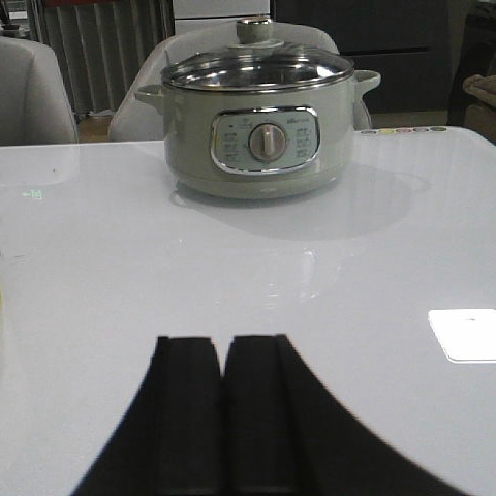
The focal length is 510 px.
| estimated width of the grey-green electric pot at pixel (x=257, y=111) (meters) | 0.25 |
| measured depth of the grey-green electric pot at pixel (x=257, y=111) (meters) | 0.53 |
